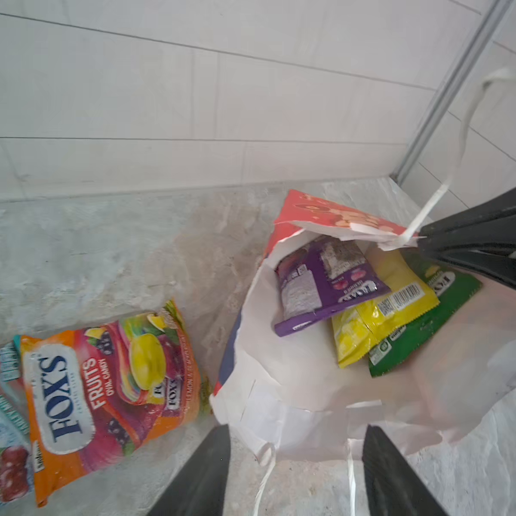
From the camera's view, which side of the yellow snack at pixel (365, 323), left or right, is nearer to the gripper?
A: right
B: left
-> B
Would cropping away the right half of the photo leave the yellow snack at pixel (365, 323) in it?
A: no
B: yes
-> A
